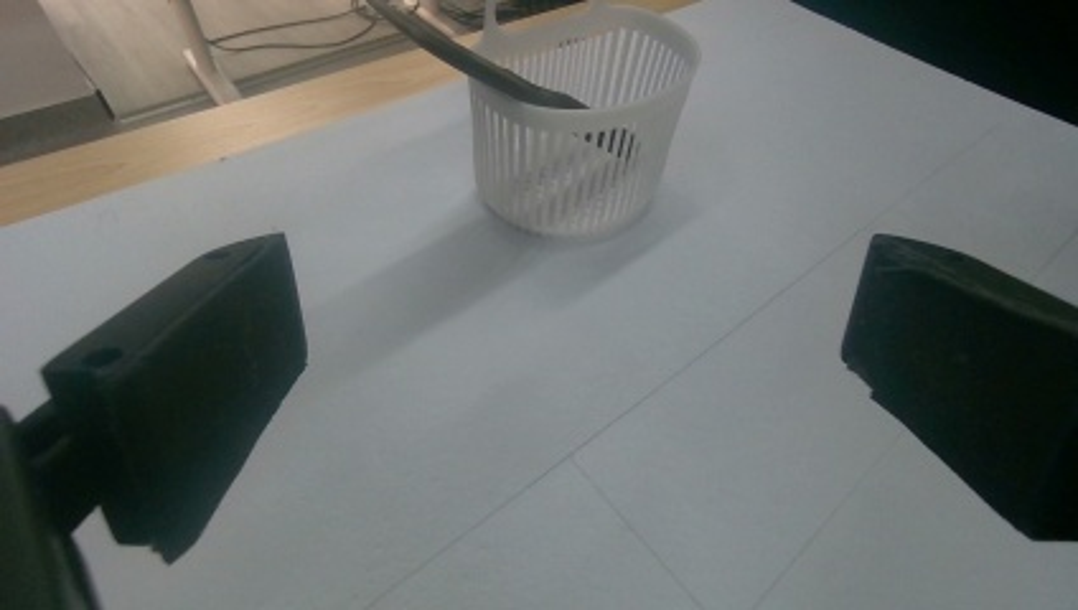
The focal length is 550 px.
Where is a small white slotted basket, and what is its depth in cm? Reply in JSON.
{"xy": [570, 163], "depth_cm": 28.7}
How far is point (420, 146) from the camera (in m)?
0.39
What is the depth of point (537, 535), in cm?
22.6
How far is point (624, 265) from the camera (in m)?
0.33
